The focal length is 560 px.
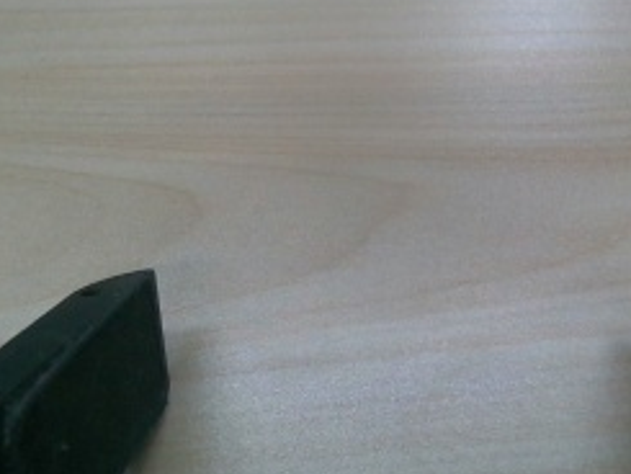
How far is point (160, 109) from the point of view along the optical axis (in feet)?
0.438

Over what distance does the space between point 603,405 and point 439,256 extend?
1.56 inches

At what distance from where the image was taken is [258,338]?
0.336 feet

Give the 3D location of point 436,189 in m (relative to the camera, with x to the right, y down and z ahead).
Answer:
(0.026, -0.010, 0.117)

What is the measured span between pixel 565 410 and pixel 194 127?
0.096 metres

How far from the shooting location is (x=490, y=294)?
0.340 ft

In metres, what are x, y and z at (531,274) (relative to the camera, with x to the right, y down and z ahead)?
(0.042, 0.007, 0.105)

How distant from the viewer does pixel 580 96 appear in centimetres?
12.8

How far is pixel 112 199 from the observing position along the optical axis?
12.1 centimetres

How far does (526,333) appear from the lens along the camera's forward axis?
0.325ft

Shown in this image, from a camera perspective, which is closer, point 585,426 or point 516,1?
point 585,426

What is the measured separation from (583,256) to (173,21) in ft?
0.376

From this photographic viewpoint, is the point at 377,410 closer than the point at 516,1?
Yes

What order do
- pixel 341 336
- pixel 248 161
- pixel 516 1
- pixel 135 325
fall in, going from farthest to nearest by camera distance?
1. pixel 516 1
2. pixel 248 161
3. pixel 341 336
4. pixel 135 325

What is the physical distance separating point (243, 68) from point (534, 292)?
86 millimetres

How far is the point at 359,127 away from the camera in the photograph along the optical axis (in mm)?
127

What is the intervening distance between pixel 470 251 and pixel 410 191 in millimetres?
18

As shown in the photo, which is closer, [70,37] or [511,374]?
[511,374]

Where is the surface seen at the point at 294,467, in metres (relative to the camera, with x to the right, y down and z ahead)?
(-0.003, 0.038, 0.090)

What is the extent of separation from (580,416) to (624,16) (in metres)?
0.107

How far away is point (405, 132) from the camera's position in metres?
0.125

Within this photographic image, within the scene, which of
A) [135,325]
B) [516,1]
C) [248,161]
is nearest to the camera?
[135,325]

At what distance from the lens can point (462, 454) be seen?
89 millimetres
